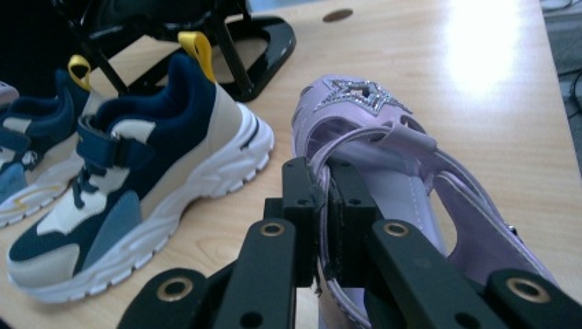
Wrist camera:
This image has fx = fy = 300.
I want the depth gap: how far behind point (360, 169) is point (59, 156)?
The additional distance from the camera to point (59, 156), beyond point (360, 169), is 19.5 cm.

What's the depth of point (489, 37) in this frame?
Point (489, 37) lies at roughly 30.8 cm from the camera.

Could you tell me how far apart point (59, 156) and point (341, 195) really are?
Measured point to point, point (59, 156) and point (341, 195) are 35.6 cm apart.

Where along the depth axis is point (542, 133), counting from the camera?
Point (542, 133) sits 20.8 cm from the camera.

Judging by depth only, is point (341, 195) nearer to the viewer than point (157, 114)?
yes

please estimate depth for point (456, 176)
The range from the camera to point (456, 176) is 10.9 cm.

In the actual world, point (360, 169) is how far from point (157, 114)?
The vector from point (360, 169) to point (157, 114) has a length of 18.9 cm.

